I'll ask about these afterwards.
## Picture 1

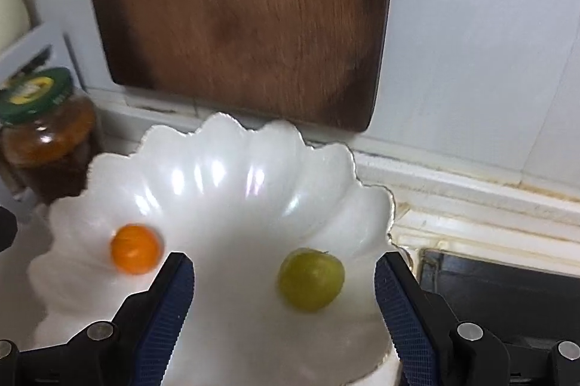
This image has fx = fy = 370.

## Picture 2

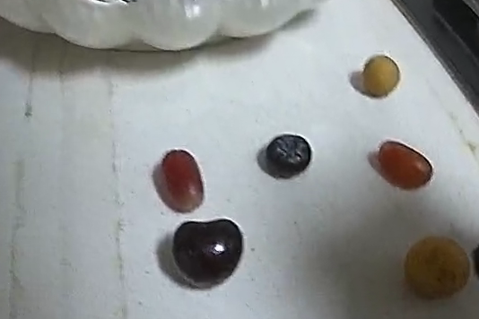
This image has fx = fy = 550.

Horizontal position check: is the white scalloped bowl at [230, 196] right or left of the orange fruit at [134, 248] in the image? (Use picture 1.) right
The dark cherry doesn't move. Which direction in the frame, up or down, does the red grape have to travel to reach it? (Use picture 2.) down
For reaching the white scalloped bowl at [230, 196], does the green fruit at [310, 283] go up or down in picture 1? up
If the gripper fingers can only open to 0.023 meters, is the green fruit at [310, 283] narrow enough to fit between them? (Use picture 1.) no
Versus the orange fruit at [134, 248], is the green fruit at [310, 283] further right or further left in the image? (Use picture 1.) right
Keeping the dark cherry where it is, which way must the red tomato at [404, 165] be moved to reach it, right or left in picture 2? left
